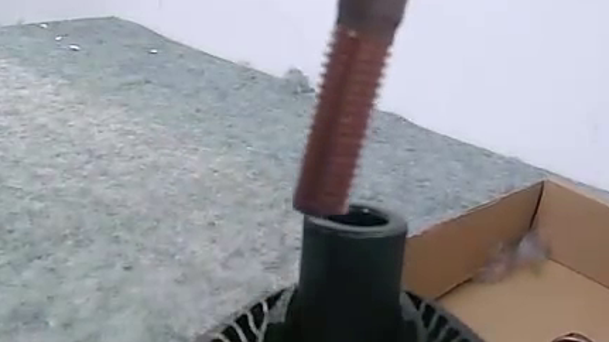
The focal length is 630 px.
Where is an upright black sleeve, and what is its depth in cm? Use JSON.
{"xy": [348, 256], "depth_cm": 10.7}
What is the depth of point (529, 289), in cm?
30.6
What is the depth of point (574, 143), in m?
0.45
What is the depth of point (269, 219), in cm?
33.7
